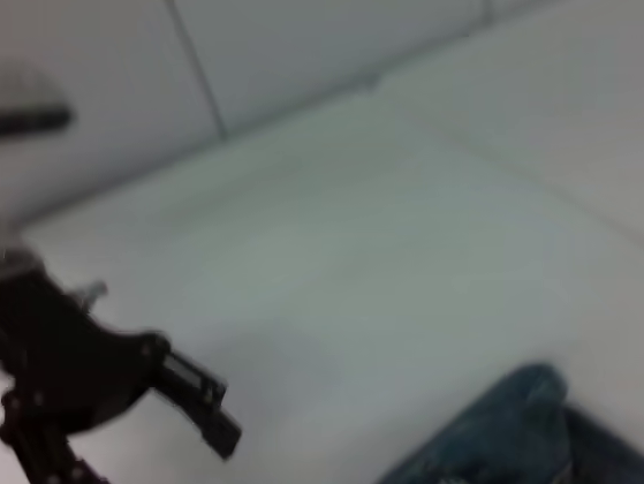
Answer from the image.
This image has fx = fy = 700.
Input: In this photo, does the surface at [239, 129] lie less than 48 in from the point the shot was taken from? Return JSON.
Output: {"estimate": true}
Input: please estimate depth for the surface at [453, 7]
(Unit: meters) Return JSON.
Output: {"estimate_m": 0.992}
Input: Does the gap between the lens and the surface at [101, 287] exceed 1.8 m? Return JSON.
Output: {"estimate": false}
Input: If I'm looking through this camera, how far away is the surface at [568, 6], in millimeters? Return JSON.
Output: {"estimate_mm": 1022}
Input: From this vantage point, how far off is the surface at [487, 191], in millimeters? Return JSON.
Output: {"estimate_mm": 699}
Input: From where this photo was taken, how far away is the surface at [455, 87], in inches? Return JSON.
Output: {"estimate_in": 35.9}
